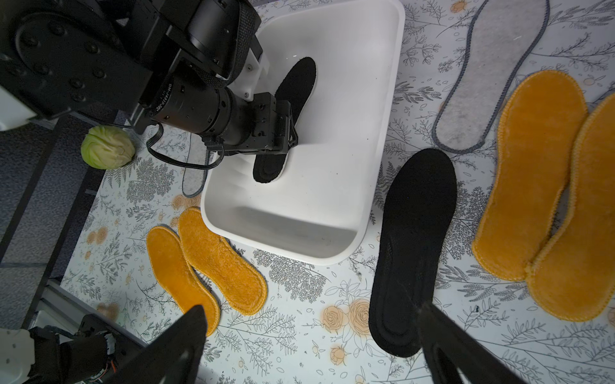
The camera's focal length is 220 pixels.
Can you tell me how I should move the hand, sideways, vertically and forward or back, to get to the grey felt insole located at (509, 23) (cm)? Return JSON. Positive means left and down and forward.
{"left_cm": -26.9, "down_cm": -15.1, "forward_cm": 29.8}
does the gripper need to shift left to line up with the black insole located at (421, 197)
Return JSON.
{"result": false}
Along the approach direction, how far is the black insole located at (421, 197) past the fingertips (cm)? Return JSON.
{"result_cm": 18.3}
